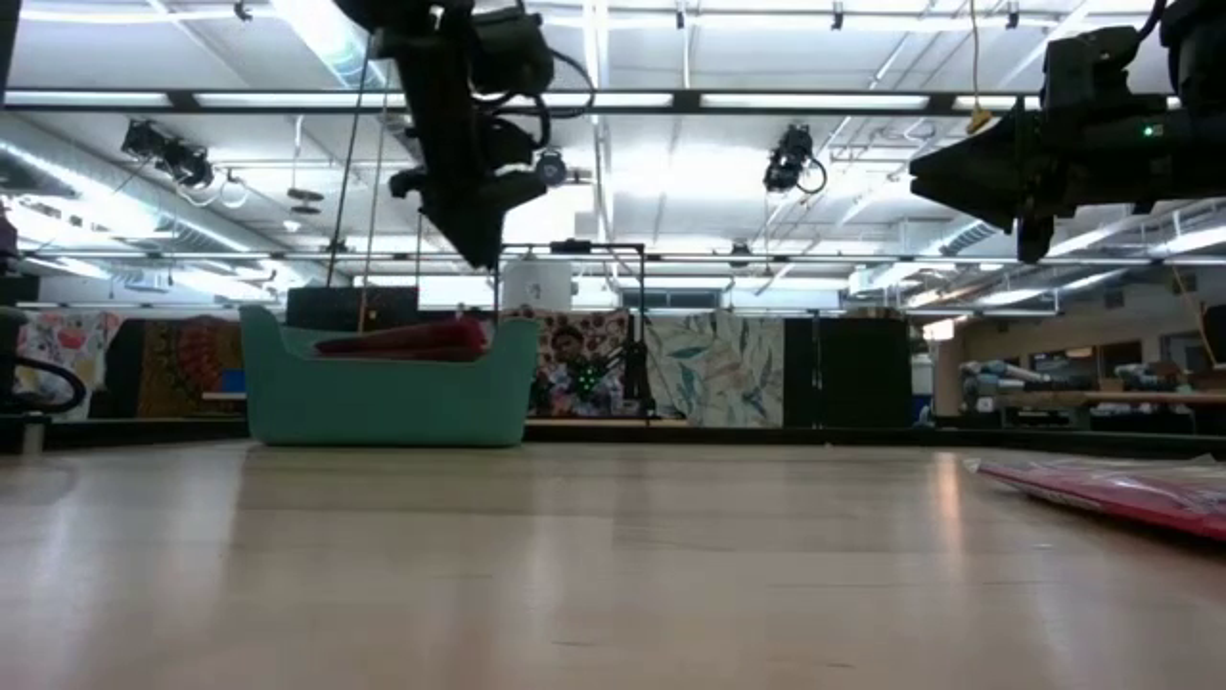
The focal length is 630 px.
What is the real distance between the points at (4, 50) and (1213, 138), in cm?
76.5
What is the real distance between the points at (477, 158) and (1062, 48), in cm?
42.9
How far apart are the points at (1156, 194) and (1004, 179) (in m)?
0.090
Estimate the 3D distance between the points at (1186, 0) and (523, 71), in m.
0.474
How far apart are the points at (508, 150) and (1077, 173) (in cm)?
44.1
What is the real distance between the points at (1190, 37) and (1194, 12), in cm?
1.5
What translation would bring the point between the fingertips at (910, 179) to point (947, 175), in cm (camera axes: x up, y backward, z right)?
-0.6, 3.4, 0.9
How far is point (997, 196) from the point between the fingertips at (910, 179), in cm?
6.0
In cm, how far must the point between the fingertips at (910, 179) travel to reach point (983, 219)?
6.0
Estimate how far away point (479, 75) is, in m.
0.547
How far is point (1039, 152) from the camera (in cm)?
37.8
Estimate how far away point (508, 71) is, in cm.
54.9
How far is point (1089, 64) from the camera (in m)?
0.352
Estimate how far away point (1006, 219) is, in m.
0.452
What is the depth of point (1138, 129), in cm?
38.9
